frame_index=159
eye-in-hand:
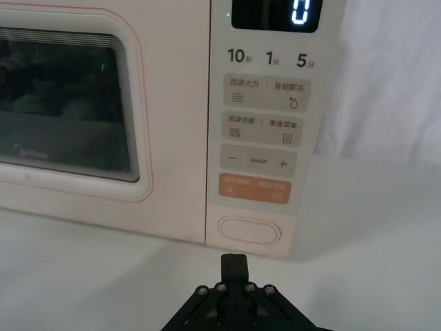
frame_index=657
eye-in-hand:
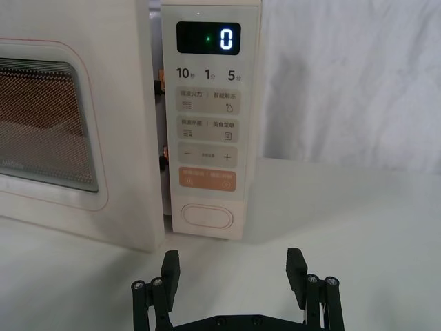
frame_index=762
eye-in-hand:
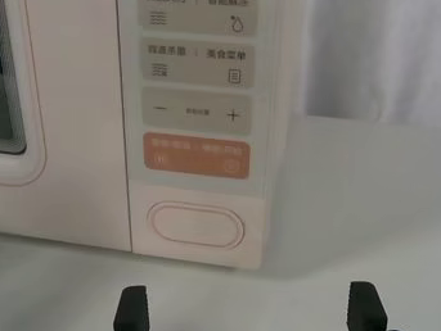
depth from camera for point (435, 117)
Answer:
Approximately 60.6 centimeters
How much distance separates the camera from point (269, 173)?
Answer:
Approximately 27.8 centimeters
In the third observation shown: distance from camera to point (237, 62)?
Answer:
Approximately 24.6 centimeters
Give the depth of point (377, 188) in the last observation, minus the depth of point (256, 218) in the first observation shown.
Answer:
17.8 centimeters
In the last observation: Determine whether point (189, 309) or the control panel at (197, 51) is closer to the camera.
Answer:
The control panel at (197, 51)
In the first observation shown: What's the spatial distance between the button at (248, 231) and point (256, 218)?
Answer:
Approximately 1.8 centimeters
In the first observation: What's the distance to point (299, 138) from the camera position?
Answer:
Approximately 19.7 centimeters
